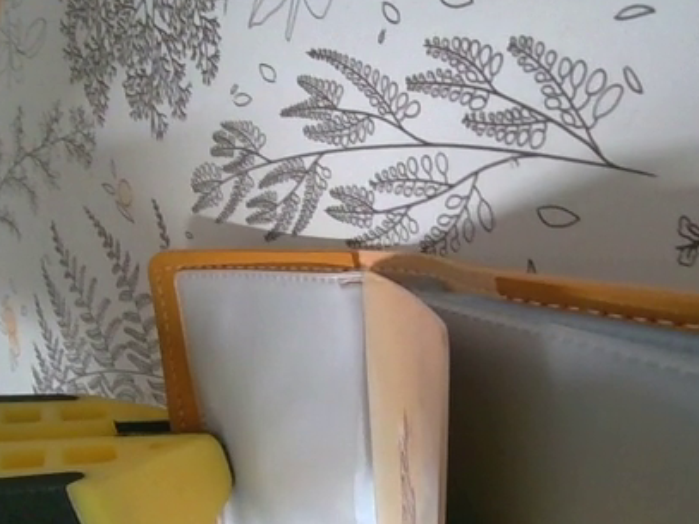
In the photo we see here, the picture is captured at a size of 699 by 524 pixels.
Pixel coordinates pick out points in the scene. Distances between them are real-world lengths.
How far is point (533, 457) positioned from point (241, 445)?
3.41 inches

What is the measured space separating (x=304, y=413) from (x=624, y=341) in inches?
3.12

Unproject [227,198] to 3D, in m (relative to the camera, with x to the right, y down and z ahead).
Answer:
(-0.027, -0.014, 0.154)

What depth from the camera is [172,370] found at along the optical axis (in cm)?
15.9

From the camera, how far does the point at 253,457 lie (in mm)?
150

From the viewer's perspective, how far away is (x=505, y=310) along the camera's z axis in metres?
0.089

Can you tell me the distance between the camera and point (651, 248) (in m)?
0.083

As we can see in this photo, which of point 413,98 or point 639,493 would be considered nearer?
point 639,493

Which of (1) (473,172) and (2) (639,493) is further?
(1) (473,172)

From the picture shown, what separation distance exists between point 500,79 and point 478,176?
0.014 meters

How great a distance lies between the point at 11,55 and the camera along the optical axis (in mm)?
239

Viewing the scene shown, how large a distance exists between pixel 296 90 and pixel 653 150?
0.072 metres

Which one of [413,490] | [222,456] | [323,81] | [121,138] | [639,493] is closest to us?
[639,493]

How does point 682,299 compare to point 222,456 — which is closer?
point 682,299

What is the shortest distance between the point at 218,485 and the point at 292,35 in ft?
0.318

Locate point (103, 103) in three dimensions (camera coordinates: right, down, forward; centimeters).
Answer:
(-6.6, -4.2, 19.4)

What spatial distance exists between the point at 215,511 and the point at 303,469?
0.026 meters

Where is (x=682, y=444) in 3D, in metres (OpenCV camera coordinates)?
(0.034, 0.019, 0.065)

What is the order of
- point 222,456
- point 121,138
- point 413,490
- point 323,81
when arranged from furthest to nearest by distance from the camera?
point 121,138, point 222,456, point 323,81, point 413,490

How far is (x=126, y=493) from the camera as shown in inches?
5.01

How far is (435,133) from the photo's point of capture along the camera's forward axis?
0.108 metres

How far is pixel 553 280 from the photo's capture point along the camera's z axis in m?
0.091

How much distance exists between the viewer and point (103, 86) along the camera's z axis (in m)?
0.192
